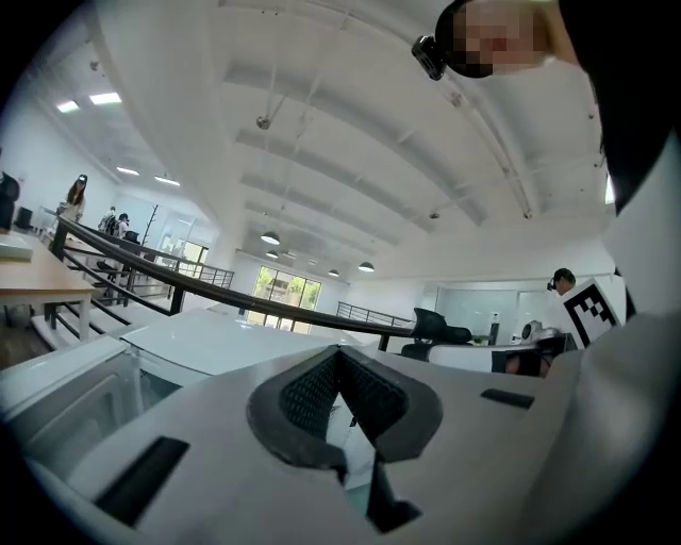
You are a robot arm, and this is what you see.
The point at (315, 196) is more remote from the camera than the point at (255, 148) by 1.62 metres.
The point at (315, 284) is more remote from the camera than the point at (420, 162) by 4.00 metres.
The point at (425, 188) is more remote from the camera than the point at (318, 126) by 0.87 metres.
From the lens, the point at (452, 223) is about 3.79 metres away.
